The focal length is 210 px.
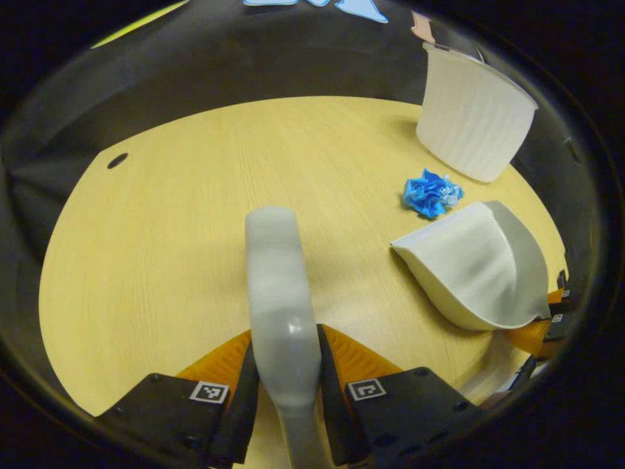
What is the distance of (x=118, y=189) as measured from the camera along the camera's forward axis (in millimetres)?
219

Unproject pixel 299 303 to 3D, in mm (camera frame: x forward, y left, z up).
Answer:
(113, 7, -44)

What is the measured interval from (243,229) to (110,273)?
177 millimetres

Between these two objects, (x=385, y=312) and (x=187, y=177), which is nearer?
(x=385, y=312)

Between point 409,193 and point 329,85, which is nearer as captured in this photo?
point 409,193

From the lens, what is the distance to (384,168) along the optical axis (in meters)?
0.269

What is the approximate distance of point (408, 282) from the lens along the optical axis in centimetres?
17.8

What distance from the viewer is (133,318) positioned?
12.9 centimetres

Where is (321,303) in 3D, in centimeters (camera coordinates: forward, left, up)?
(16.3, -0.8, -6.4)

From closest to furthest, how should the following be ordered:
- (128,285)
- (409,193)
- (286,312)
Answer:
1. (286,312)
2. (128,285)
3. (409,193)

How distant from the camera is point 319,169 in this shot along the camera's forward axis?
255mm

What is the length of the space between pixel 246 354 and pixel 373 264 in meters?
0.138

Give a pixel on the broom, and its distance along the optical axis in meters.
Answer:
[276, 273], 0.119 meters

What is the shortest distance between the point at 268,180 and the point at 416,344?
25.2 centimetres

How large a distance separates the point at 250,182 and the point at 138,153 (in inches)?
11.37

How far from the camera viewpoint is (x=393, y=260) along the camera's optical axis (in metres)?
0.191

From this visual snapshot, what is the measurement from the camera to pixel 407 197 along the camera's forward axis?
0.218 metres

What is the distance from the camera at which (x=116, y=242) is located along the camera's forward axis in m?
0.171
